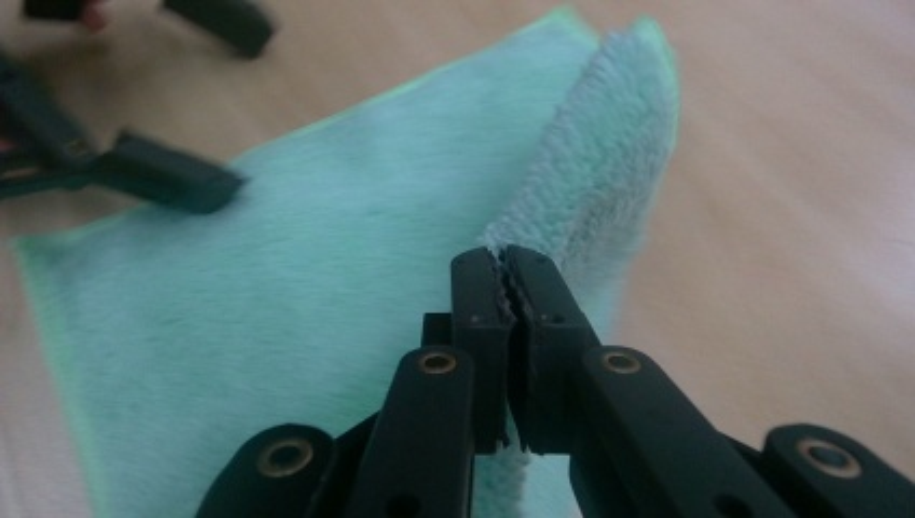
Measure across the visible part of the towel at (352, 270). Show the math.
Physical span ≈ 22.8 cm
Edges: (61, 395), (673, 135)
Span in the image = sqrt((673 - 61)^2 + (395 - 135)^2) = 665 px
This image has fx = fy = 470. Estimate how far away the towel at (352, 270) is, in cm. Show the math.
Depth = focal length * physical span / span in the image = 470 * 22.8 / 665 = 16.1 cm
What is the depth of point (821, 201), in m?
0.187
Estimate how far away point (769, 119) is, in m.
0.205
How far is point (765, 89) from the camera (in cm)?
21.2
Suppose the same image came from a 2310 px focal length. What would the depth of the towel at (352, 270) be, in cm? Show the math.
Depth = focal length * physical span / span in the image = 2310 * 22.8 / 665 = 79.2 cm
